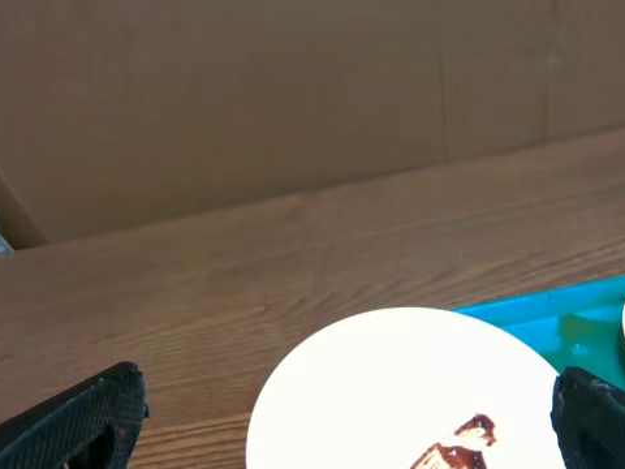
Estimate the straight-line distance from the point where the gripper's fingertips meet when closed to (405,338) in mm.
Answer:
207

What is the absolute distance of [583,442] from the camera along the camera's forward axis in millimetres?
80

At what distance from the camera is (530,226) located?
1.357 feet

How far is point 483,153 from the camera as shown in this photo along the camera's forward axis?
592mm

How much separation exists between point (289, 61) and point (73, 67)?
0.898ft

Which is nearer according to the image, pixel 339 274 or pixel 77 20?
pixel 339 274

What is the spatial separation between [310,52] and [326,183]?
0.180m

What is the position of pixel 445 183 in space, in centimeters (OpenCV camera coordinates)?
(17.5, -6.7, 54.0)

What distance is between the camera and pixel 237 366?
0.346 m

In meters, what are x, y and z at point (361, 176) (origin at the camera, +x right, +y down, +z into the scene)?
(0.073, -0.085, 0.617)

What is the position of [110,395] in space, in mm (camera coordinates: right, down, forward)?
(-39, 31, 85)

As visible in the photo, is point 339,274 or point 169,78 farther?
point 169,78

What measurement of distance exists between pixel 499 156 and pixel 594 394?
1.828ft

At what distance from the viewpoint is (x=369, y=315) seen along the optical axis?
1.001ft

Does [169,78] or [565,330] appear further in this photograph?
[169,78]

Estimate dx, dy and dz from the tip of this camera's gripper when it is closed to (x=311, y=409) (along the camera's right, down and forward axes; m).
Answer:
(-0.007, 0.073, 0.165)

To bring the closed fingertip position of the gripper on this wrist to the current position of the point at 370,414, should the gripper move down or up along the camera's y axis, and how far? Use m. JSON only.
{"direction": "down", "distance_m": 0.076}

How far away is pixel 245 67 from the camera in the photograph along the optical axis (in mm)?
546

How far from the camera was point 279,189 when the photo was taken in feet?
2.079

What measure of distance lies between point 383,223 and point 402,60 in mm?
216

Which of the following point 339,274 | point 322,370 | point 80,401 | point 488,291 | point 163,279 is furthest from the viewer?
point 163,279

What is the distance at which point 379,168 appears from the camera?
2.000 ft

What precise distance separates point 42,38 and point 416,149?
494 mm

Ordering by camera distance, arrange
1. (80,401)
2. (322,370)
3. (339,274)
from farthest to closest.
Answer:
(339,274) > (322,370) > (80,401)

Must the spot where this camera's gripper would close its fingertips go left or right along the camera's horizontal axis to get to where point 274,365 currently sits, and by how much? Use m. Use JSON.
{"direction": "left", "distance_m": 0.037}

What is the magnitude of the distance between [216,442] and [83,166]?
1.609 feet

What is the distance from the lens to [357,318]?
0.304 metres
